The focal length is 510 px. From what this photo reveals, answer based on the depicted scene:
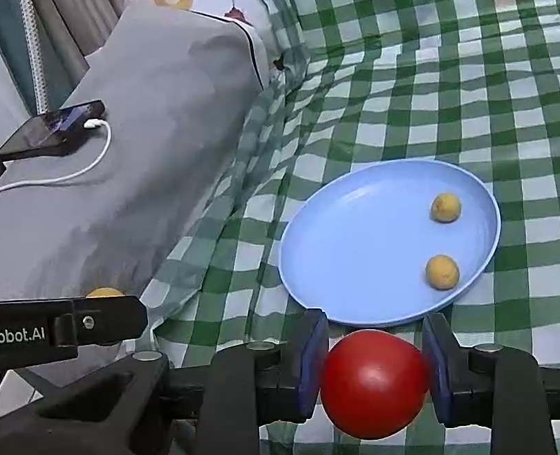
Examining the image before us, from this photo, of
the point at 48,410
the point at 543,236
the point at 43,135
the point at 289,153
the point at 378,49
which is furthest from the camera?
the point at 378,49

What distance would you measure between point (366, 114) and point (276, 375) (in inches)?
21.38

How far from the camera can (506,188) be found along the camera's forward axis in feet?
1.480

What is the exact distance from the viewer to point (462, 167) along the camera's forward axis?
455 mm

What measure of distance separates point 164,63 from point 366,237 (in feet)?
1.096

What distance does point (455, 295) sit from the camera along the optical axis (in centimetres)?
36.4

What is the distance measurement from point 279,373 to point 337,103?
590mm

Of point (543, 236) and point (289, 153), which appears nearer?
point (543, 236)

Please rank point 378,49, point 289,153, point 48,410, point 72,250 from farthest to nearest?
point 378,49 → point 289,153 → point 72,250 → point 48,410

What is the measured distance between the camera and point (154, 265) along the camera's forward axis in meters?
0.528

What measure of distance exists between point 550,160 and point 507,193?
62 millimetres

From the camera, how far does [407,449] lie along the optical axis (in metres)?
0.323

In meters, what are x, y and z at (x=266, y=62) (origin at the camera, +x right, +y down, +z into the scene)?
(-0.025, -0.242, 0.743)

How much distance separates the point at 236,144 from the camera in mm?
677

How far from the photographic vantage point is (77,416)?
0.266 feet

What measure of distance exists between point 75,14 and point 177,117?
0.603m

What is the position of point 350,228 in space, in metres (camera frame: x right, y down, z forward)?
(0.066, 0.001, 0.486)

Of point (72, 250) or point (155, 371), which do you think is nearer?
point (155, 371)

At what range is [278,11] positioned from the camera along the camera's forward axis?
28.64 inches

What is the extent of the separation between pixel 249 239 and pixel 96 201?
0.157m

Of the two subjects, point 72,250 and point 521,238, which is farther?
point 72,250

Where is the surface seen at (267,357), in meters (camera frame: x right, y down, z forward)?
(-0.003, 0.027, 0.105)

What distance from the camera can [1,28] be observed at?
3.062 feet
